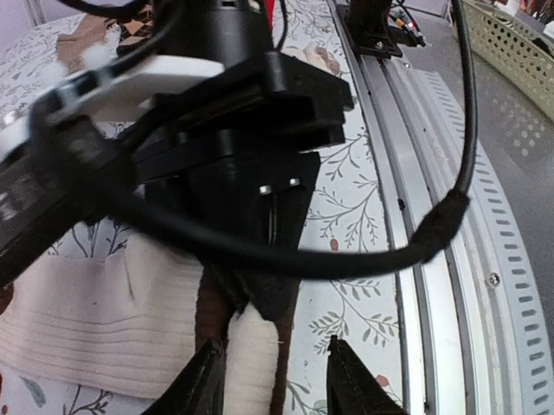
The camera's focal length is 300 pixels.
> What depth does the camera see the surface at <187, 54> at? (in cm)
10.0 centimetres.
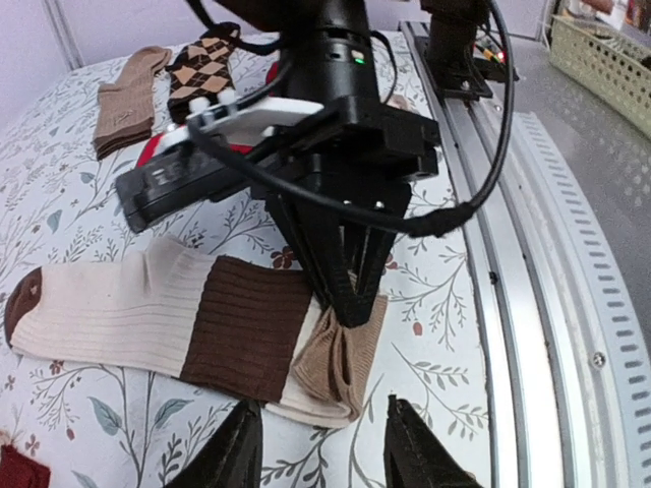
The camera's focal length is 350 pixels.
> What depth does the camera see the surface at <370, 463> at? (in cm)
14.3 centimetres.
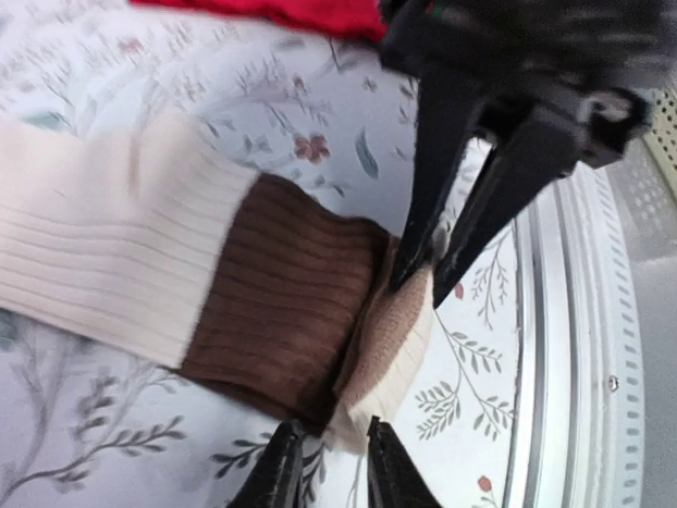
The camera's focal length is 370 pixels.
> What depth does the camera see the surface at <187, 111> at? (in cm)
15.6 centimetres.
